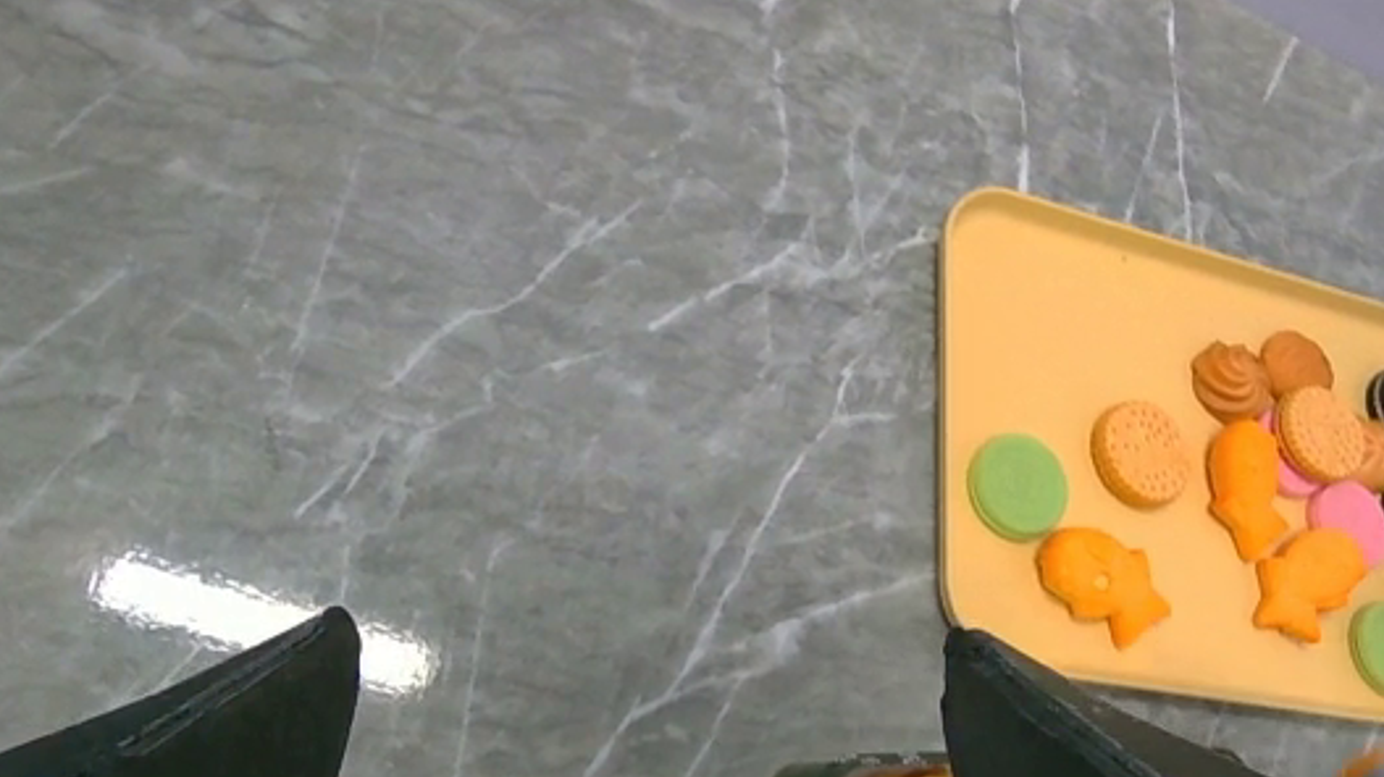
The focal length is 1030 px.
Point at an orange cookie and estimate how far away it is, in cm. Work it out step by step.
Location: (1138, 444)
Edge pixels: (1138, 402), (1138, 505)
Size in pixels = 505 - 402 = 103 px
True size ≈ 4.7 cm
Depth = focal length · true size / size in pixels = 1030 · 4.7 / 103 = 47.0 cm
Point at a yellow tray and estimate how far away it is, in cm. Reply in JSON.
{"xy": [1078, 313], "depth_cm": 47.8}
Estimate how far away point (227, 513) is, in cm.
33.7
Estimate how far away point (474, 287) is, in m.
0.39
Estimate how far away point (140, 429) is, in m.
0.34
